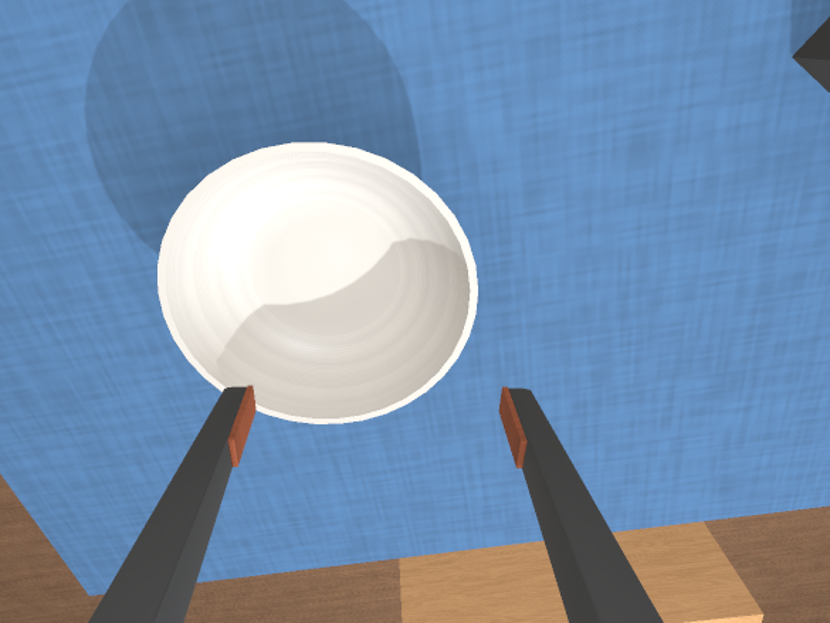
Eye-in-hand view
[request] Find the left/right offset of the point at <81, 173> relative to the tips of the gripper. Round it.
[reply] 12 centimetres left
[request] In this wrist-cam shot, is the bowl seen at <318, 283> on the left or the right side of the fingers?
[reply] left
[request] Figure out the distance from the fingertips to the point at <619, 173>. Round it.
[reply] 13 centimetres
